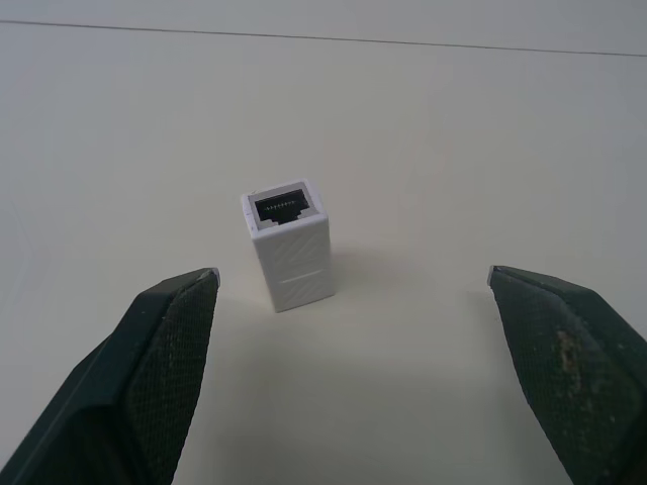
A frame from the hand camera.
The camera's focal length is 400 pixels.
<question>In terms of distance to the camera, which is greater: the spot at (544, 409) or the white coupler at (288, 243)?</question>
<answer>white coupler at (288, 243)</answer>
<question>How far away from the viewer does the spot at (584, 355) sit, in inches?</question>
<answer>2.5</answer>
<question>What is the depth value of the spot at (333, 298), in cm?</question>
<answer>12.3</answer>
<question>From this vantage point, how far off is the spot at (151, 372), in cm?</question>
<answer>6.2</answer>
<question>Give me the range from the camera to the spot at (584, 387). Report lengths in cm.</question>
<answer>6.3</answer>
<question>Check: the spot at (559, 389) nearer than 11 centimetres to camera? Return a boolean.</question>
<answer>true</answer>
